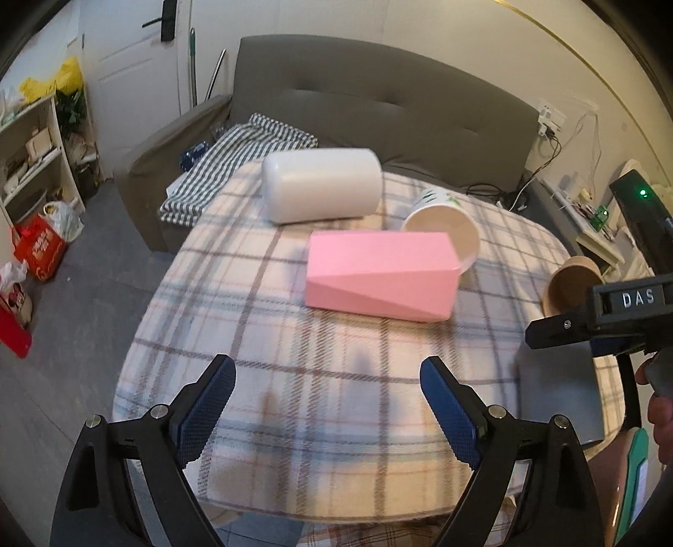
* **pixel of the grey sofa:** <379, 110>
* **range the point at <306, 486> to the point at <218, 285>:** 15.3cm
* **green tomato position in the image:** No green tomato visible
* **the point at <385, 277> distance from the striped cloth at <236, 156>:** 66.7cm
